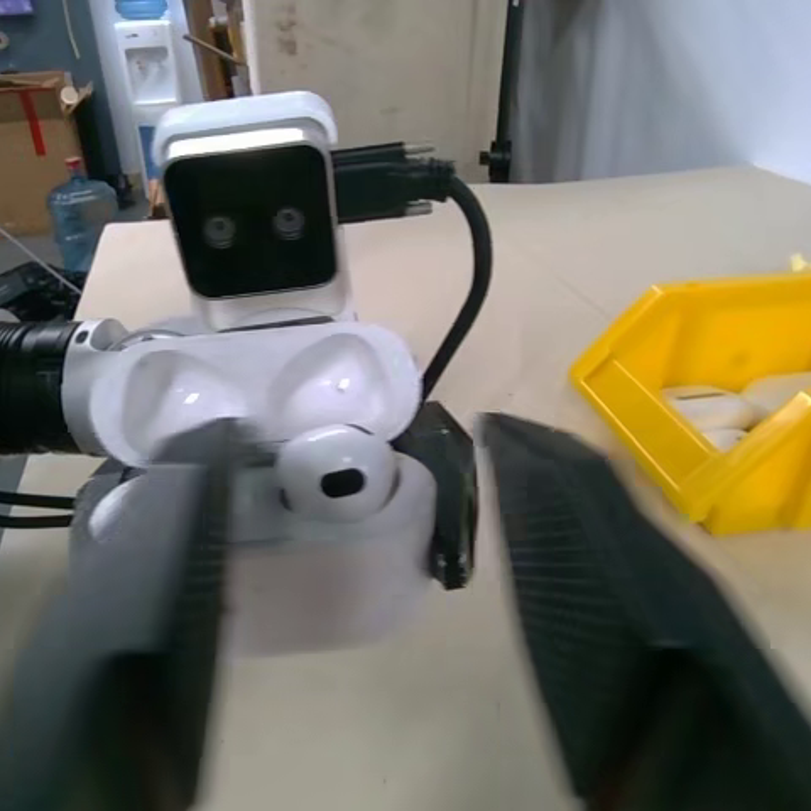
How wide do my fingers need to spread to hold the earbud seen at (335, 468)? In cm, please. 2 cm
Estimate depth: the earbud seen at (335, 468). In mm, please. 103 mm
